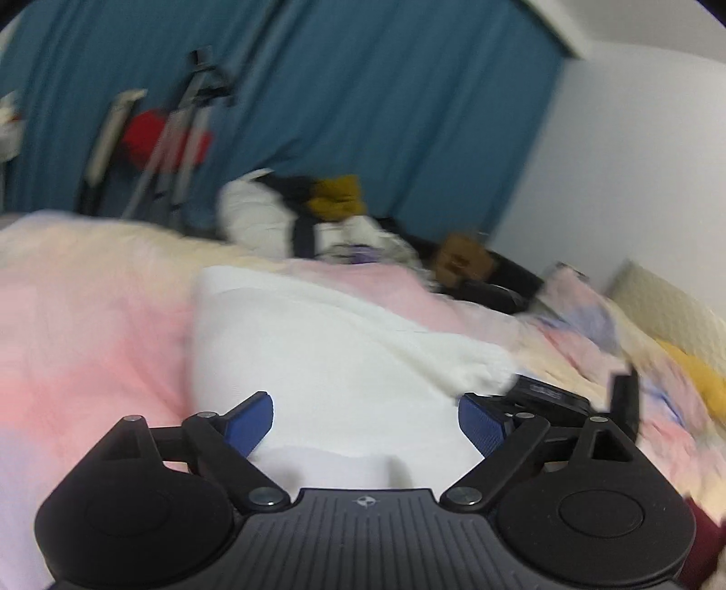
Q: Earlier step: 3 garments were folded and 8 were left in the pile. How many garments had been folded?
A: 3 garments
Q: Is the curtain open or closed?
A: The curtain is drawn closed.
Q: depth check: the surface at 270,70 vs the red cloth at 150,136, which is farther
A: the surface at 270,70
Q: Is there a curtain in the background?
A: Yes, a blue-teal curtain hangs in the background.
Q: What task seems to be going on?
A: Folding or spreading a white cloth
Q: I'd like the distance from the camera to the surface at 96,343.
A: 0.9 ft
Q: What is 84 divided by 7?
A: 12
